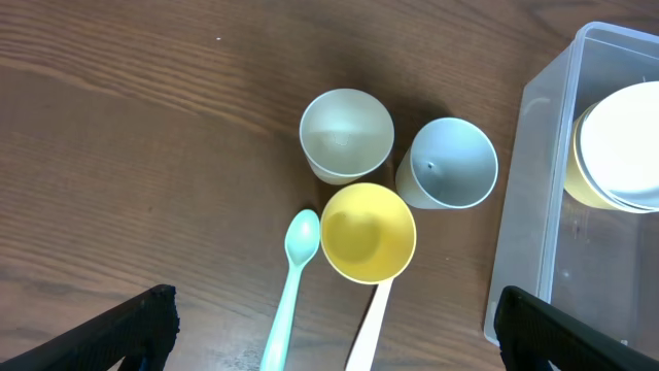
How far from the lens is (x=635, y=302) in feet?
1.158

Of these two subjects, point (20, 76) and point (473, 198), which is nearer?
point (473, 198)

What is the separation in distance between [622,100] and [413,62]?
0.209 meters

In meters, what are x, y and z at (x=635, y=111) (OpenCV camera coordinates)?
(0.301, -0.073, 0.327)

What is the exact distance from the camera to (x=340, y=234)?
1.096ft

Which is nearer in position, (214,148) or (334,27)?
(214,148)

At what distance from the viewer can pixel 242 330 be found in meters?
0.312

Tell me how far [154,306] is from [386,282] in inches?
10.80

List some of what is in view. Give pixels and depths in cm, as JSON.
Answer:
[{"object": "yellow cup", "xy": [368, 234], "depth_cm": 33.6}, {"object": "cream cup", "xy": [347, 135], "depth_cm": 33.8}, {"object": "pale blue cup", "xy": [448, 163], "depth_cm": 34.1}, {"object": "yellow bowl", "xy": [577, 183], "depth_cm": 32.7}, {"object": "teal spoon", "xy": [293, 278], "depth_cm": 32.2}]

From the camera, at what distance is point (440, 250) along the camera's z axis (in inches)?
13.61

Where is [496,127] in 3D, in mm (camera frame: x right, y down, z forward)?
(190, -67, 381)

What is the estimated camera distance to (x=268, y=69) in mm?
369

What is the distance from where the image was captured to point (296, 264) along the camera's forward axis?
12.68 inches

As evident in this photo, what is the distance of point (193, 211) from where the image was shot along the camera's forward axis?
33.0cm

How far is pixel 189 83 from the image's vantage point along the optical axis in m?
0.356

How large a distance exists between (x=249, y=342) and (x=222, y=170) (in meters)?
0.168

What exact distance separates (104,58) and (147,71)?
48 mm

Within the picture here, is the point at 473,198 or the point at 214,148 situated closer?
the point at 473,198
